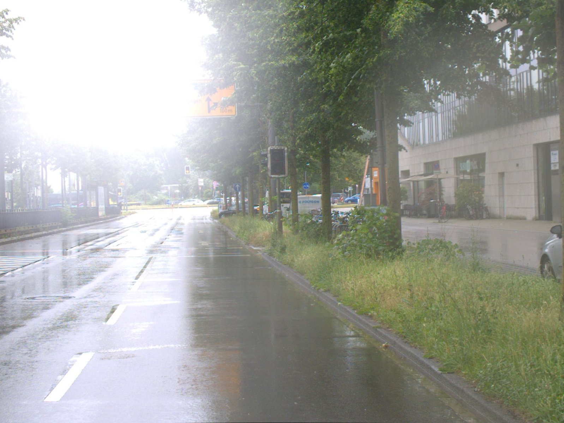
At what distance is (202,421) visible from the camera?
180 ft

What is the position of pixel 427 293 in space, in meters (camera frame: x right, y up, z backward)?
(1.69, -0.95, -14.07)

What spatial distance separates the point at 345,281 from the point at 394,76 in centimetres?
431

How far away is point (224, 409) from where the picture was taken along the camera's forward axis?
181 feet

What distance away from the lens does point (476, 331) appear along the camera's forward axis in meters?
10.6

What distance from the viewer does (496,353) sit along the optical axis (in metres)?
9.26

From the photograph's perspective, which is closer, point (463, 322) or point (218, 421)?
point (463, 322)

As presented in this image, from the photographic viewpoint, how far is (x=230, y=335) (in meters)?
55.6

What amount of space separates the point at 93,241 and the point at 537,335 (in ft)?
152

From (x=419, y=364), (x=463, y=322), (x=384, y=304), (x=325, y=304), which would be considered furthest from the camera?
(x=325, y=304)

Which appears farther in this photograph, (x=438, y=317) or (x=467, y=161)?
(x=467, y=161)

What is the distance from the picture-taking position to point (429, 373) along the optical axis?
34.4 ft

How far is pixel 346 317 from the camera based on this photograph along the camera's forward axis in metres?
17.4

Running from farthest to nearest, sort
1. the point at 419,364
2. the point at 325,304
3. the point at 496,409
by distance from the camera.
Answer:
the point at 325,304
the point at 419,364
the point at 496,409

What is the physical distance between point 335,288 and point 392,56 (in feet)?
13.4

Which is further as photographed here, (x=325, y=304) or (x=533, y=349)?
(x=325, y=304)

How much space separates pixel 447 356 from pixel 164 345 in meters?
45.7

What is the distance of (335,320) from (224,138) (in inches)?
1699

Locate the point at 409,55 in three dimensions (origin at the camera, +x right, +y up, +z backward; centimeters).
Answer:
(213, 259, -2012)

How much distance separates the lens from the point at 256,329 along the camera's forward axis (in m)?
55.4

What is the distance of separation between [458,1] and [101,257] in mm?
37509

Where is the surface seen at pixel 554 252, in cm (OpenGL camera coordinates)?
(334, -50, -1481)

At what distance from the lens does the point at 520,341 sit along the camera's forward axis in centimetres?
970
